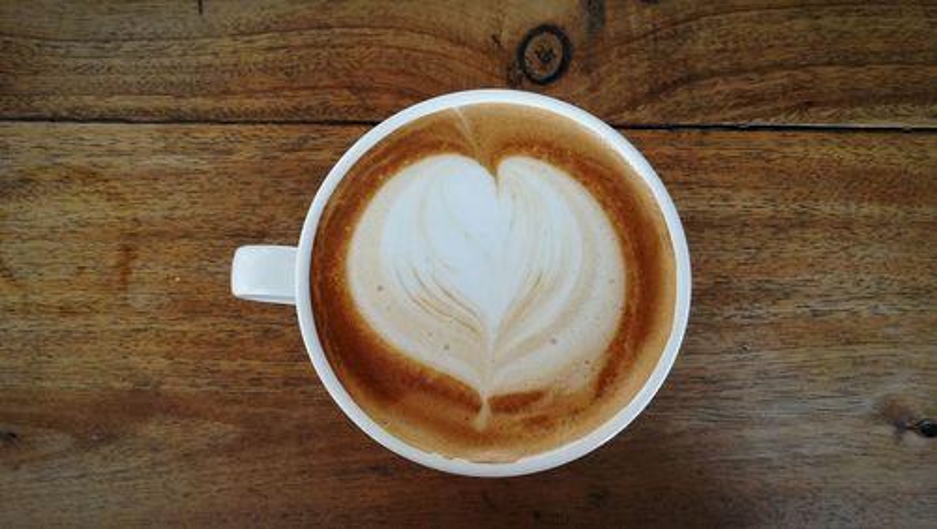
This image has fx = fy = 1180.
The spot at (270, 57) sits 0.37 m from the camera.
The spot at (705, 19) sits 0.37 m from the camera.
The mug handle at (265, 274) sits 0.32 m from the camera.
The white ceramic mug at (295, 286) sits 0.32 m from the camera.
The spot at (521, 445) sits 0.32 m from the camera.
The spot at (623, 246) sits 0.32 m from the camera.
